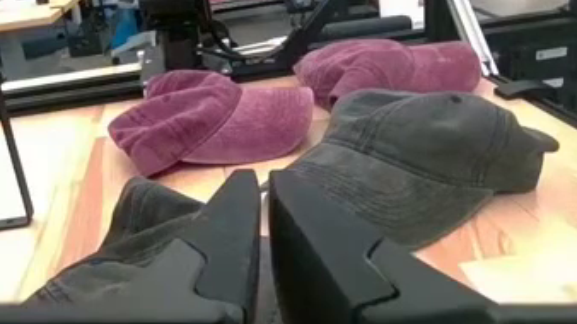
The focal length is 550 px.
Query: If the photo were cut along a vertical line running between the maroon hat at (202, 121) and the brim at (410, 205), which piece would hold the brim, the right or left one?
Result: right
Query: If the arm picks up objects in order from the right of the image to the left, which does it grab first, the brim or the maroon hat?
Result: the brim
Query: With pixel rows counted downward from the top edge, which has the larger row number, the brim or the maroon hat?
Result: the brim
